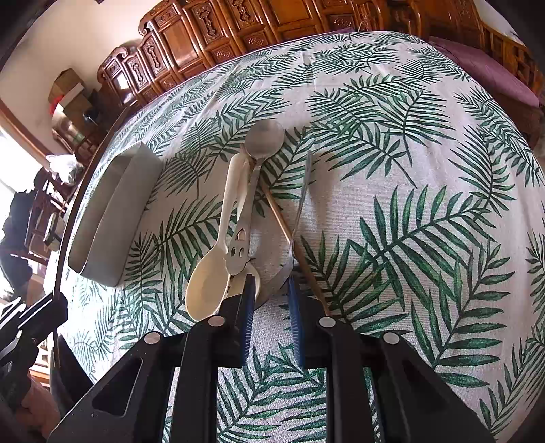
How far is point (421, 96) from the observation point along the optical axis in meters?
0.165

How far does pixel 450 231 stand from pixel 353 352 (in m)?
0.117

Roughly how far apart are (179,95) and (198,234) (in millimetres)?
536

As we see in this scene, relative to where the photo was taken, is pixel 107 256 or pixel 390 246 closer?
pixel 390 246

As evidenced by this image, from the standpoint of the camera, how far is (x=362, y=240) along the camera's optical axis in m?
0.133

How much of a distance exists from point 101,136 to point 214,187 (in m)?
1.903

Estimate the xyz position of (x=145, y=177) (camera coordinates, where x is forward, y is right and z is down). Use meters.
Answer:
(0.251, -0.176, -0.074)

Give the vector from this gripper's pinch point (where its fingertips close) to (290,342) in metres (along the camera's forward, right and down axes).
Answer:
(-0.009, 0.011, 0.035)

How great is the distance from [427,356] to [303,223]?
13.0cm

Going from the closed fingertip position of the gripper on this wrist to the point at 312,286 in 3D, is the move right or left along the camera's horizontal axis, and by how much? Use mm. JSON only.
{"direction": "right", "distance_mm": 26}

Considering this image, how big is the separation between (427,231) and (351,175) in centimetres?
7.5

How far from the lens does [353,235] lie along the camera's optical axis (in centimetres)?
13.6

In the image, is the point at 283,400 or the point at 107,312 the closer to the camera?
the point at 283,400

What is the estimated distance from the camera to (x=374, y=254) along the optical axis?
125mm

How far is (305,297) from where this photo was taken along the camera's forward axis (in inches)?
3.86

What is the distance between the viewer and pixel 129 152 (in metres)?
0.274

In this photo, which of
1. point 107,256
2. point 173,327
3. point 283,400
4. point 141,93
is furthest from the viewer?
point 141,93

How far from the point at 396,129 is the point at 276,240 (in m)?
0.159

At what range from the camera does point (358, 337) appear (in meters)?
0.066

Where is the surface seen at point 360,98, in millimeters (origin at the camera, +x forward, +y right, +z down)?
(196, 105, -156)

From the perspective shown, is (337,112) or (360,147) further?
(337,112)

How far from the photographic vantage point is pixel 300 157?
186mm

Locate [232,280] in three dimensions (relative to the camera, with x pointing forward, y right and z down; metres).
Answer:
(0.143, -0.027, 0.035)

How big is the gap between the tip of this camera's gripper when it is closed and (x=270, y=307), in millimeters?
17

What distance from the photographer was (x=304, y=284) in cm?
13.5

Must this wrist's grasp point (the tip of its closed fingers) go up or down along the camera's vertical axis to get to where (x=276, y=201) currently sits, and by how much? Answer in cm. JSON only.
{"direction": "up", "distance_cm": 6.0}

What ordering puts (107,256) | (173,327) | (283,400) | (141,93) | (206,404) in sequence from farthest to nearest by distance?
1. (141,93)
2. (107,256)
3. (173,327)
4. (283,400)
5. (206,404)
